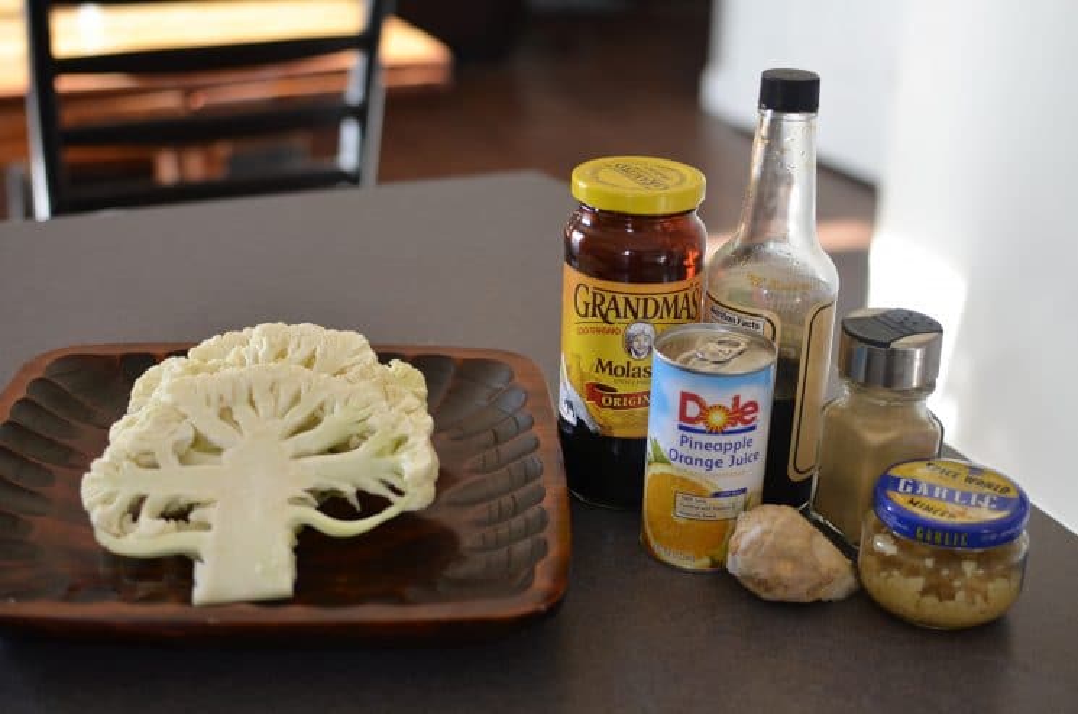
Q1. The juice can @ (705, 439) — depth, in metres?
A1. 0.786 m.

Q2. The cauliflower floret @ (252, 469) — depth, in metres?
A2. 0.783 m.

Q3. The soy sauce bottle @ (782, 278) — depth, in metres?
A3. 0.828 m.

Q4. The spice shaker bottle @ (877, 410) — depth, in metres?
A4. 0.816 m.

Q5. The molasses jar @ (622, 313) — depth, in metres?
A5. 0.820 m.

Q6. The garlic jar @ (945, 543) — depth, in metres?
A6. 0.751 m.

